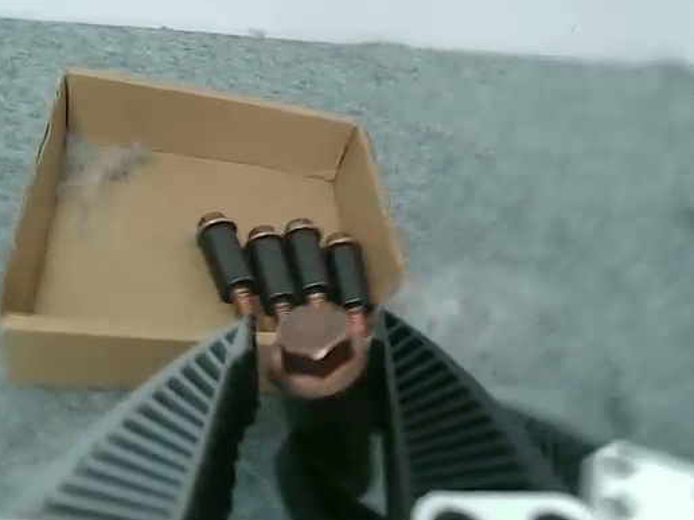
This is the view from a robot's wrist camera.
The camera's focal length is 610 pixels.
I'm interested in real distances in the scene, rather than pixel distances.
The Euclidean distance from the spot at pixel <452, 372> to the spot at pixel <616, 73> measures 60.3 centimeters.
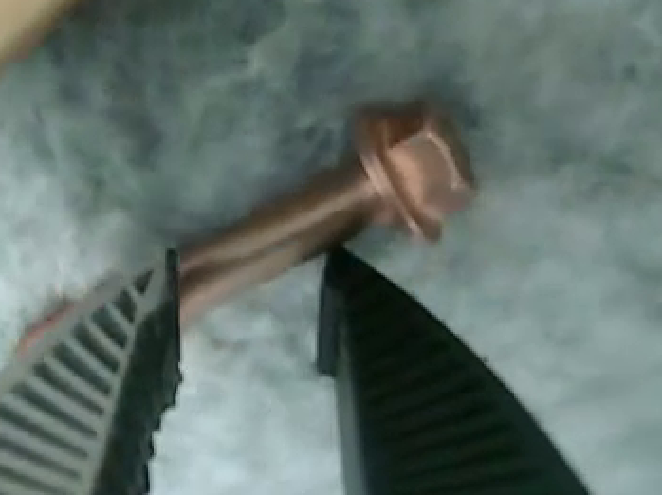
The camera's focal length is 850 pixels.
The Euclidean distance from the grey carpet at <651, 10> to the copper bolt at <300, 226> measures 5.5 centimeters.
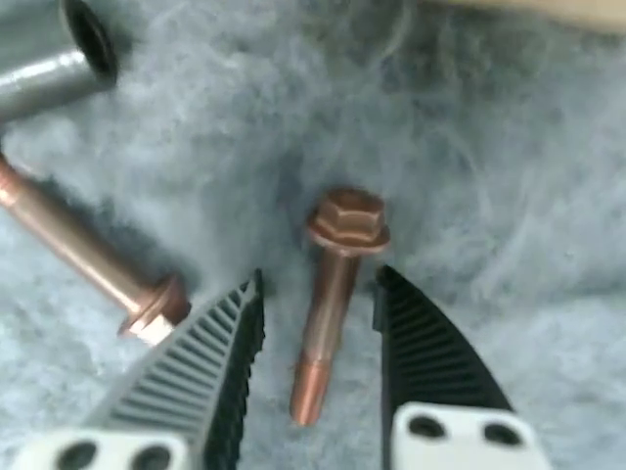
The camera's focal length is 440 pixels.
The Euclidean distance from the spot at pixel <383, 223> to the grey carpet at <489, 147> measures 3.0 centimeters.
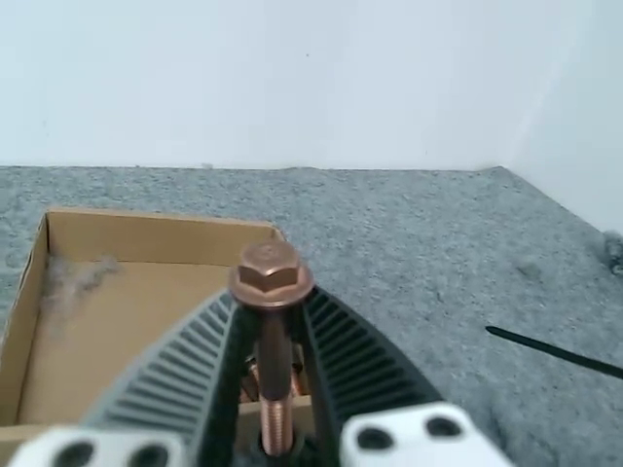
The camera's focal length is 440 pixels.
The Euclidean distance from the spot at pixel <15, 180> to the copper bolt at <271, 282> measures 39.2 centimeters.
